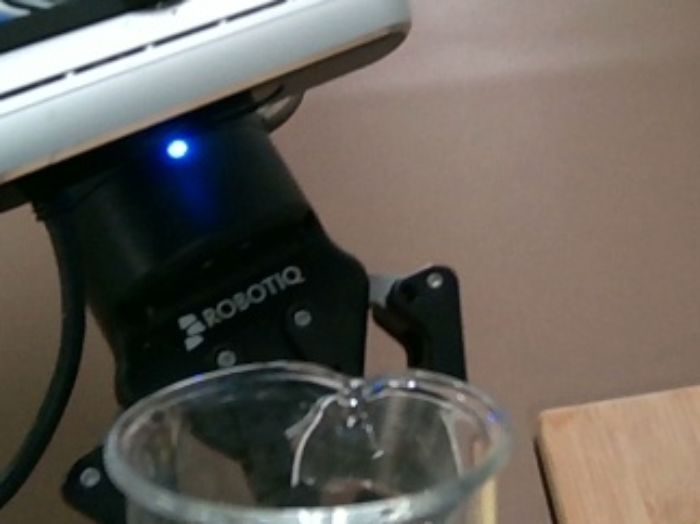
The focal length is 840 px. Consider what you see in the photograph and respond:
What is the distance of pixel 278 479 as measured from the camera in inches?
6.01

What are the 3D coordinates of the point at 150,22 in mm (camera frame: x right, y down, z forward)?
(-43, -52, 180)

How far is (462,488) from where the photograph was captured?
0.382ft

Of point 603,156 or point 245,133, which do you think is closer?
point 245,133

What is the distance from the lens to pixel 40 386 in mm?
469

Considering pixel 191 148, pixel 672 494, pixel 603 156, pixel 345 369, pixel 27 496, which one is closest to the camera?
pixel 191 148

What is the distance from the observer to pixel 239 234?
0.200 m

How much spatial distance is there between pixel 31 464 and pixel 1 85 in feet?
0.481

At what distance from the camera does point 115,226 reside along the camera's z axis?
19.6cm

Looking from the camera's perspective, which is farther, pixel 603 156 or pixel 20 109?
pixel 603 156

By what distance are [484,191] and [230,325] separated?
13.19 inches

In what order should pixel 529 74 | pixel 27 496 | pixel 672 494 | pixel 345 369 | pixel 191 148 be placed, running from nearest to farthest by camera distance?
pixel 191 148, pixel 345 369, pixel 672 494, pixel 27 496, pixel 529 74

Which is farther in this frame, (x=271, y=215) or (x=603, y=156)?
(x=603, y=156)

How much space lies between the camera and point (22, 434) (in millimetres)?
450

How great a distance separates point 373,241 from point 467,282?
0.214 feet

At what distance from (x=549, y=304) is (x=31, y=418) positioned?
0.921 feet

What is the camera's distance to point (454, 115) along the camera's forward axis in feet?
1.879

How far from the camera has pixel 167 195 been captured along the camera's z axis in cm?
19.5

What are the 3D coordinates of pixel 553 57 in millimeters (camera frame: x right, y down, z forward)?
(150, -151, 601)

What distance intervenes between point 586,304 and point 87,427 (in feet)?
0.883

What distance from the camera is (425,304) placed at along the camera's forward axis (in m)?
0.231

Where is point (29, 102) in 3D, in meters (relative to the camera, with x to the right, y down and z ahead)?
(-0.064, -0.032, 0.170)

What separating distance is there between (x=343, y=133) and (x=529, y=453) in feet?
0.884
